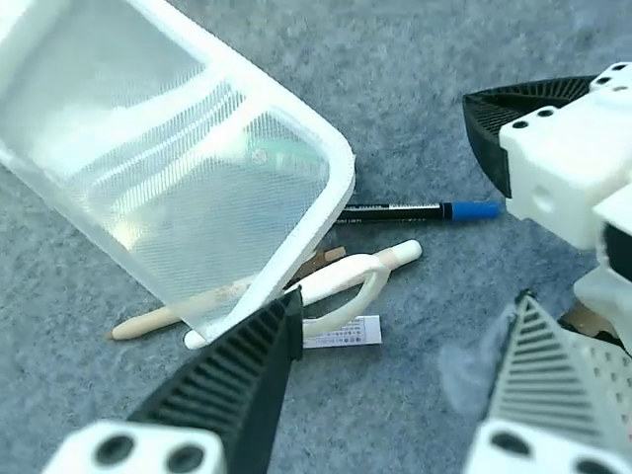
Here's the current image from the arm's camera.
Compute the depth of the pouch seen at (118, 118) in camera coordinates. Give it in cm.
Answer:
26 cm.
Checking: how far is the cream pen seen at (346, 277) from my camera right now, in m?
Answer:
0.24 m.
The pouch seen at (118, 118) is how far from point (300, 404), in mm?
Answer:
197 mm.
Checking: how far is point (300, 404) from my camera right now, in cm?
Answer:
25 cm.
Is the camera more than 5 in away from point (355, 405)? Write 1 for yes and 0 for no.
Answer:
1
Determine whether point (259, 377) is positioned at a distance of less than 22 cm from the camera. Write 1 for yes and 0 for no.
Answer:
1
